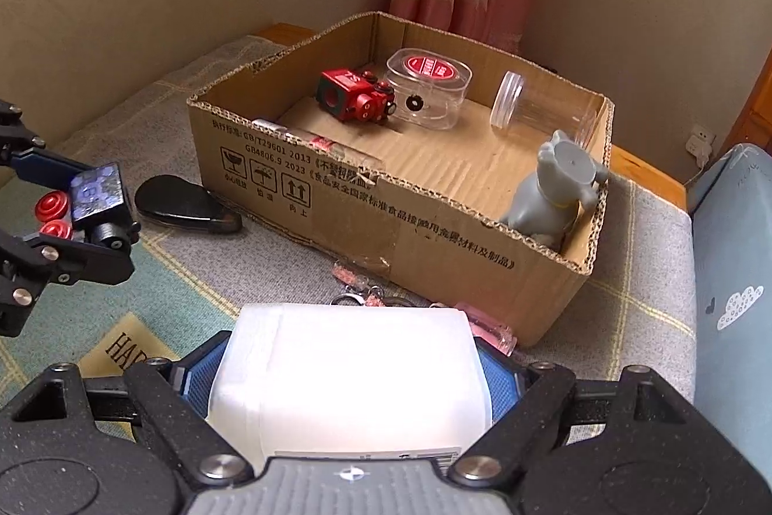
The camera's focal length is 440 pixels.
Were the grey figurine exchanged with an item placed at the very middle of the picture, in which direction, right or left, would the grey figurine be carried?
Left.
If the photo is trimmed a little at a time from the bottom, which of the red toy block at pixel (355, 97) or the grey figurine gets cut off first?
The grey figurine.
Where, left or right, would the grey figurine be in a top-bottom flipped copy of the picture?
Right.
